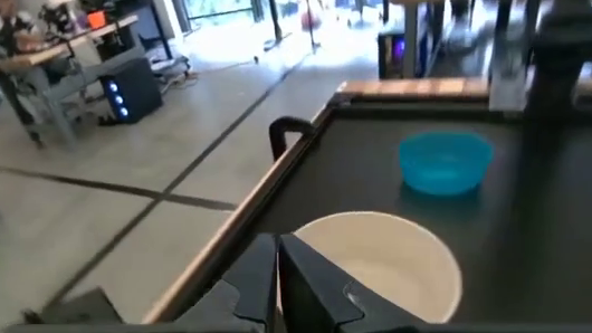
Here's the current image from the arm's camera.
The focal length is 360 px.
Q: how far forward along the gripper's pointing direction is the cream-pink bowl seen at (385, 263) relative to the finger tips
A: 10.6 in
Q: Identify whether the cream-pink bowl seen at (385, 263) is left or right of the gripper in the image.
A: right
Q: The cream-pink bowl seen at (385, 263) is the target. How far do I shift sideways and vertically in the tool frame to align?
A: right: 6.1 in, down: 6.6 in
